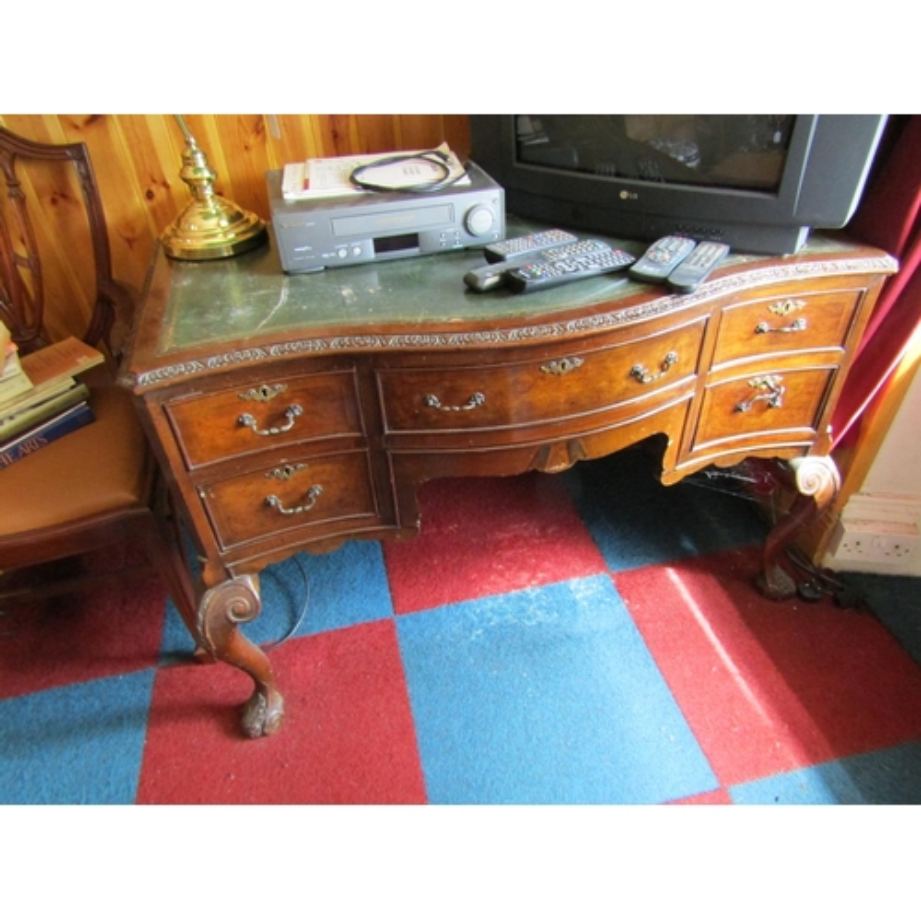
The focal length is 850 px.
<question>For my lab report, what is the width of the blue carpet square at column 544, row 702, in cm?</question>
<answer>about 57 cm</answer>
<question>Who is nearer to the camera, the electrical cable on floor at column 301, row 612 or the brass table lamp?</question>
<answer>the brass table lamp</answer>
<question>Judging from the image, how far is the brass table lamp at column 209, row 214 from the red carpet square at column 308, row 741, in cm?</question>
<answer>about 91 cm</answer>
